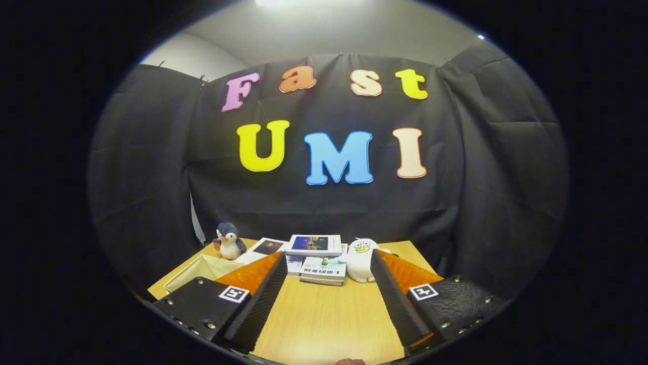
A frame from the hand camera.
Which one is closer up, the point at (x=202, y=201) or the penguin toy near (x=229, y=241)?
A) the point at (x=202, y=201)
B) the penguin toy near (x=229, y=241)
B) the penguin toy near (x=229, y=241)
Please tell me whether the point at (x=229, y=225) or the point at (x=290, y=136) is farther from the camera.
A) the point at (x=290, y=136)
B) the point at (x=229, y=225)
A) the point at (x=290, y=136)
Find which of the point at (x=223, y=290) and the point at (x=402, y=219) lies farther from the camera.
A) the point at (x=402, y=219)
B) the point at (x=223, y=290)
A) the point at (x=402, y=219)
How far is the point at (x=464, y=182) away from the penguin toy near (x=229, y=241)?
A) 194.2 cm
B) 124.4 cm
B) 124.4 cm
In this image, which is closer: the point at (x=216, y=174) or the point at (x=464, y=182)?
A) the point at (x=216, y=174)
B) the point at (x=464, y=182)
B) the point at (x=464, y=182)
